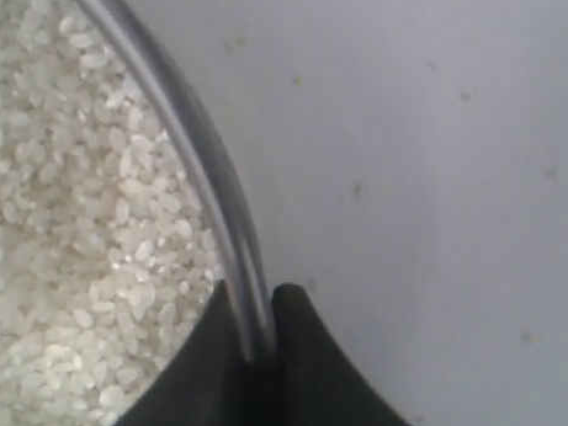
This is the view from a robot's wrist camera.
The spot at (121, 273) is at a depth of 0.132 meters.
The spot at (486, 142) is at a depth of 0.138 meters.
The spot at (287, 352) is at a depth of 0.103 meters.
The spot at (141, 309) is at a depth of 0.133 meters.
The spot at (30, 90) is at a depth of 0.126 meters.
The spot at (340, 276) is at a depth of 0.143 meters.
